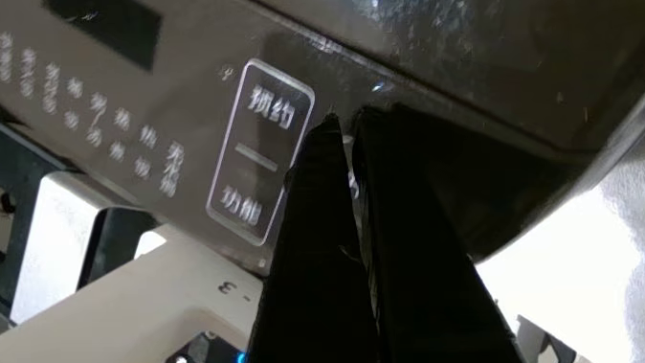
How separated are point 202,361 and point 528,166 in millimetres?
359

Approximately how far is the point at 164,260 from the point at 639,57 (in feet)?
1.066

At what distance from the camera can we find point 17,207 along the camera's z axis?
0.471 m

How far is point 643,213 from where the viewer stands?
294 millimetres

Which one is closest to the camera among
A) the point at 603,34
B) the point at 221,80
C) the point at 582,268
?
the point at 603,34

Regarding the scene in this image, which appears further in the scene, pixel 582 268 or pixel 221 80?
pixel 582 268

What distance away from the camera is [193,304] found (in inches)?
14.44

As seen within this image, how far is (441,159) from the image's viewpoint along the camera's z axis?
133 mm

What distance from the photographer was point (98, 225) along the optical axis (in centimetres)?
43.0

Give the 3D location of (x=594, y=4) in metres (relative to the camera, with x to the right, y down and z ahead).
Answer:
(0.048, -0.031, 0.109)

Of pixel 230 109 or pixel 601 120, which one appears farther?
pixel 230 109

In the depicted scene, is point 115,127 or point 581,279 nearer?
point 115,127

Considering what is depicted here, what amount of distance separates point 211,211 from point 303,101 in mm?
47

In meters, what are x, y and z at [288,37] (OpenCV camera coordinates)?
(-0.008, -0.033, 0.141)

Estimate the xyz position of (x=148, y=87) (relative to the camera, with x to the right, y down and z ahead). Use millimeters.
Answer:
(-48, -26, 169)

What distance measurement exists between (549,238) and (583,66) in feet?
0.720

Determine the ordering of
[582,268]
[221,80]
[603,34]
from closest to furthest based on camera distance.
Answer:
[603,34] < [221,80] < [582,268]

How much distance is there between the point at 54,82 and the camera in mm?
189

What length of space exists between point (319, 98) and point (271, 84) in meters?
0.013

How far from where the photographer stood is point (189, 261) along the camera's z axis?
1.299 feet

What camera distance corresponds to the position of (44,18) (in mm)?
181

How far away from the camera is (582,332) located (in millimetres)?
325

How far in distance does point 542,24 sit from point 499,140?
0.079 ft
